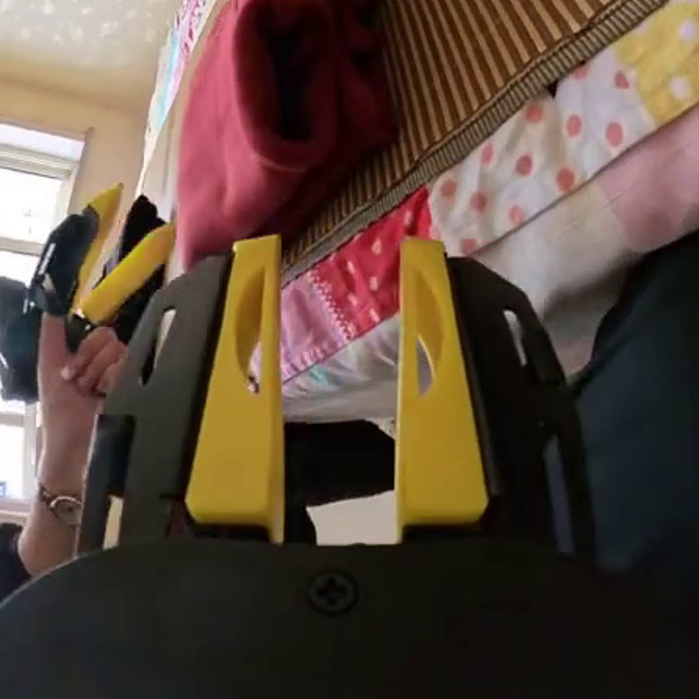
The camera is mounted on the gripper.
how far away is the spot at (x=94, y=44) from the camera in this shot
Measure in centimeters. 180.6
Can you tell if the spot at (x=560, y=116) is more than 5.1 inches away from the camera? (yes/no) yes
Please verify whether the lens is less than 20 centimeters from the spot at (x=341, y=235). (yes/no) no
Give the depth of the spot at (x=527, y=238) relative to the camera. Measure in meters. 0.233
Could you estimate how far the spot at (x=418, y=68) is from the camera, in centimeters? 26.3
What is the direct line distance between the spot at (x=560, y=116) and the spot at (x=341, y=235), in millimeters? 186
